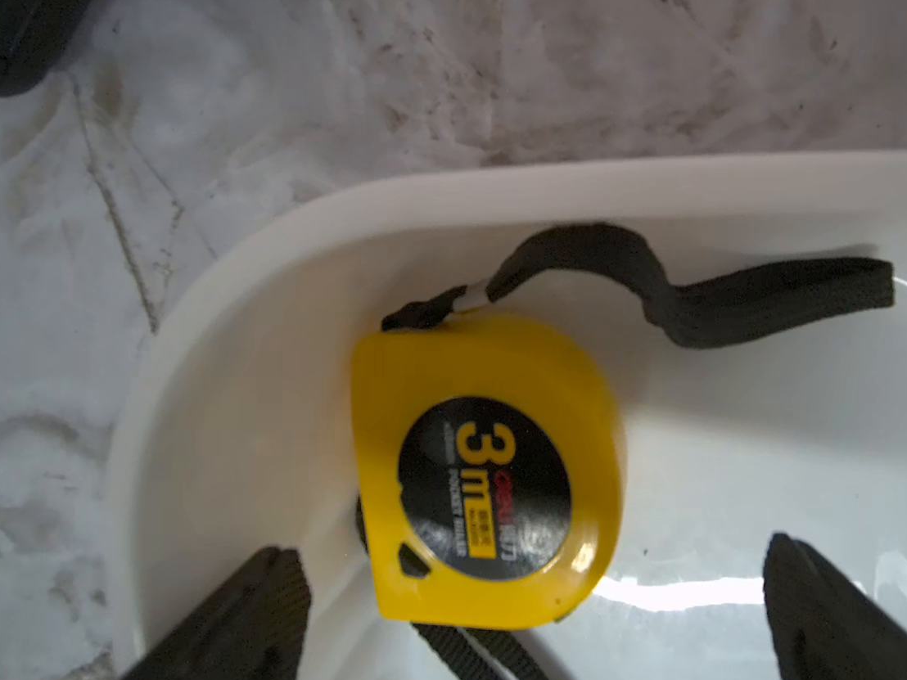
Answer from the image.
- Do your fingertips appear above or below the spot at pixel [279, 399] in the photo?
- below
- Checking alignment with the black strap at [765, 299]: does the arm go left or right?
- right
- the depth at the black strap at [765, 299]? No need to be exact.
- 4 inches
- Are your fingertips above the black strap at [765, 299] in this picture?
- no
